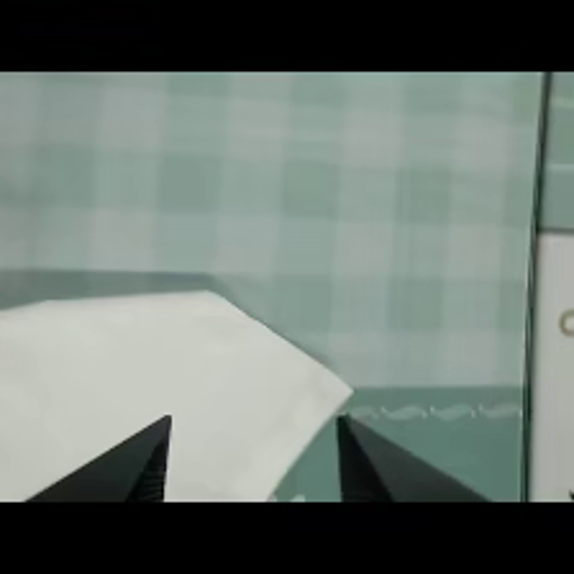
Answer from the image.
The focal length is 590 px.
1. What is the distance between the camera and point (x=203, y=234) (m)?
0.393 metres.
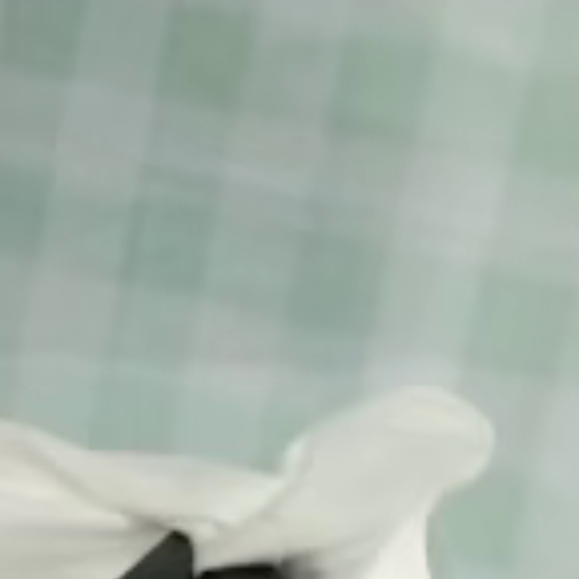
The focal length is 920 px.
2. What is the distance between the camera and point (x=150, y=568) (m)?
0.162 metres.
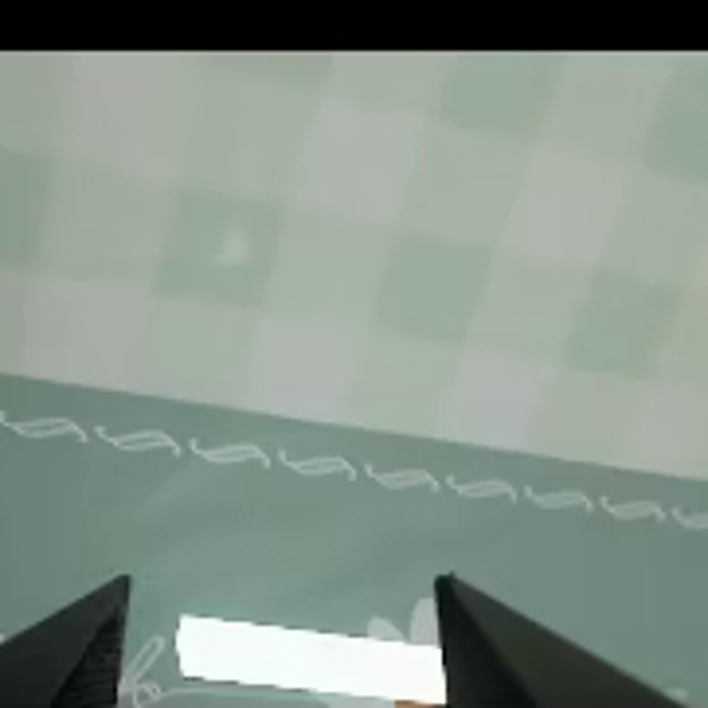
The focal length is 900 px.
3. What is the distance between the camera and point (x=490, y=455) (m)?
0.386 metres.
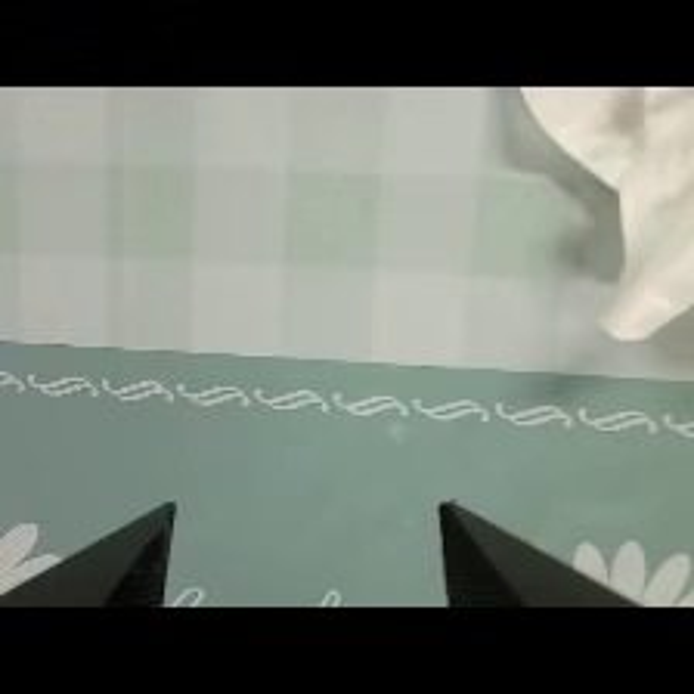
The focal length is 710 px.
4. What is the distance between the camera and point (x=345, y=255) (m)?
0.311 metres.
